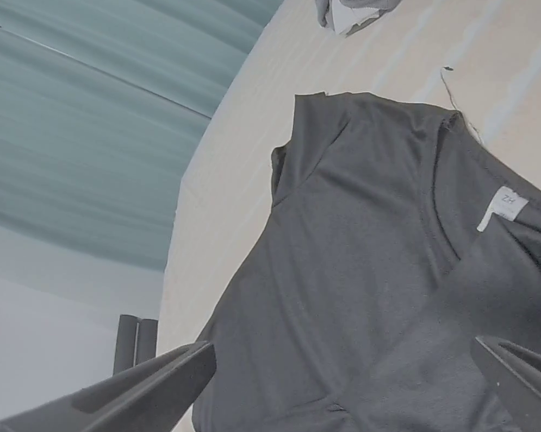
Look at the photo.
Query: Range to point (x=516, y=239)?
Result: About 11.4 cm.
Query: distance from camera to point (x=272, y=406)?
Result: About 27.7 cm.
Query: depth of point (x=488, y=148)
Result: About 14.9 cm.
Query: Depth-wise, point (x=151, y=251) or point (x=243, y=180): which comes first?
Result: Point (x=243, y=180).
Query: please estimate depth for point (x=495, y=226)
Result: About 12.3 cm.
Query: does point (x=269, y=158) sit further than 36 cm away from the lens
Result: Yes.
